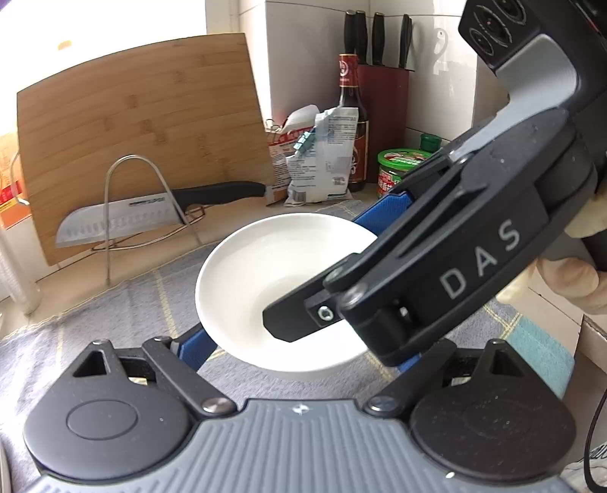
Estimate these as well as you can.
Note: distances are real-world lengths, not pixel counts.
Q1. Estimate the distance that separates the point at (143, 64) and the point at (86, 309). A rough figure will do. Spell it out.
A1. three hundred twenty-six millimetres

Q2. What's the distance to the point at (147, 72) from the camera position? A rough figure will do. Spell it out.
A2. two hundred seventy-four millimetres

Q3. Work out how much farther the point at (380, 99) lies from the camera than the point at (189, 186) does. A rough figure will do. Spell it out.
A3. eighty-eight millimetres

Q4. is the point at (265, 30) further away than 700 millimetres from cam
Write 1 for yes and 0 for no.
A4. 0

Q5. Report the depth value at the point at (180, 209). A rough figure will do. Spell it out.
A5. three hundred twenty-seven millimetres

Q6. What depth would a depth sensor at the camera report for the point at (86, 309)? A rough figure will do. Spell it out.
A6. two hundred seventy-one millimetres

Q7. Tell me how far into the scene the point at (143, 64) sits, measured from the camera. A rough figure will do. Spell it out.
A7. two hundred sixty-eight millimetres

